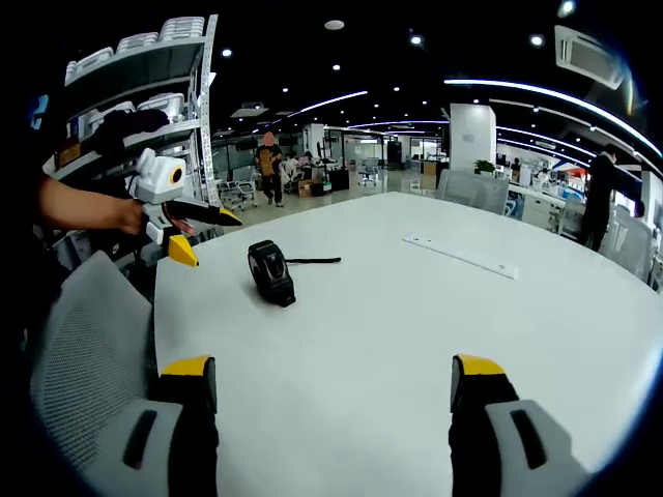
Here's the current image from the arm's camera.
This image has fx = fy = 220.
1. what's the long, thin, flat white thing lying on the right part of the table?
it looks like a white ruler.
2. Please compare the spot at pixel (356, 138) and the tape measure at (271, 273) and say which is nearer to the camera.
The tape measure at (271, 273)
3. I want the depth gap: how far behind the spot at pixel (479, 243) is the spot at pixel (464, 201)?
59.1 centimeters
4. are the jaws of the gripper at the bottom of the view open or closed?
they're wide open.
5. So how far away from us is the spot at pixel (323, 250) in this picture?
51.0 centimeters
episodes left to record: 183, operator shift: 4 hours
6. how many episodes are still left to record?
183 episodes
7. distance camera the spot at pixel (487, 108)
340.0 centimeters
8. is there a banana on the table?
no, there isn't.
